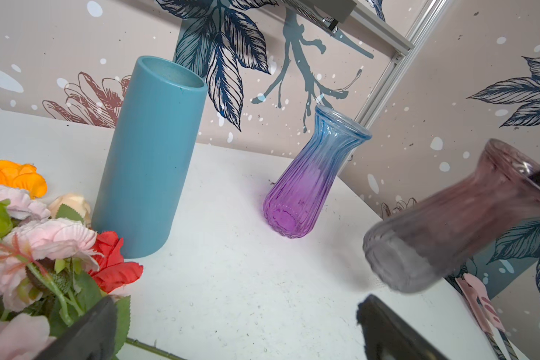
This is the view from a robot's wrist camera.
**Question:** If you reflected this image in a mirror held along its side edge, would the reflection show the leaf-screened flower stem at (131, 341) to the left or right of the purple-blue vase at (293, 203)?
[A] right
[B] left
**Answer:** [A] right

**Question:** If pixel rows were numbered from the bottom of the photo upward, which of the leaf-screened flower stem at (131, 341) or the purple-blue vase at (293, 203) would sit on a lower-numbered row?
[A] the leaf-screened flower stem
[B] the purple-blue vase
**Answer:** [A] the leaf-screened flower stem

**Question:** If you swept your eyes up from the bottom edge of the picture, which of the leaf-screened flower stem at (131, 341) or the purple-blue vase at (293, 203) would you come to first?
[A] the purple-blue vase
[B] the leaf-screened flower stem
**Answer:** [B] the leaf-screened flower stem

**Question:** Sideways bump of the purple-blue vase at (293, 203) with the gripper: trailing edge is right or left, camera view?
[A] right
[B] left
**Answer:** [B] left

